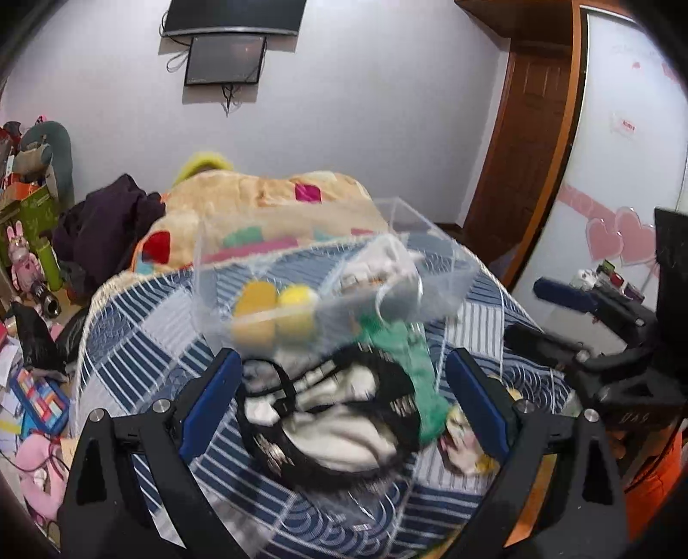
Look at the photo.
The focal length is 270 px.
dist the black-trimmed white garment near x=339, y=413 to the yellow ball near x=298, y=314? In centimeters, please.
7.1 centimeters

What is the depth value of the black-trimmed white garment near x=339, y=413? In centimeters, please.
13.8 centimeters

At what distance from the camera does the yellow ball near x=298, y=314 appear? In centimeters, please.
17.7 centimeters

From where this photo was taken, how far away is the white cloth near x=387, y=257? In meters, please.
0.259 meters

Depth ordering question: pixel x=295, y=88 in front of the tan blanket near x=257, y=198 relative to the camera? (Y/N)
N

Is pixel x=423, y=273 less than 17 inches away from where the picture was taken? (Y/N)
Y

